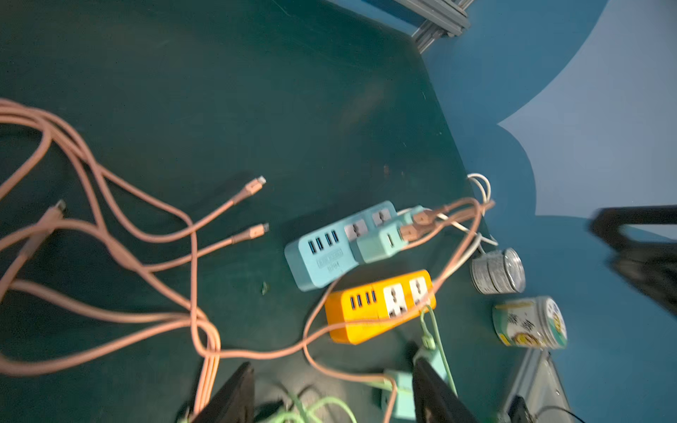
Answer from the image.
Between the point at <497, 332> and the point at <343, 98>, the lens is nearest to the point at <343, 98>.
Between the point at <500, 274> and the point at <297, 286>, the lens is nearest to the point at <297, 286>.
Between the point at <610, 202> and the point at <353, 359>, the lens is nearest to the point at <353, 359>.
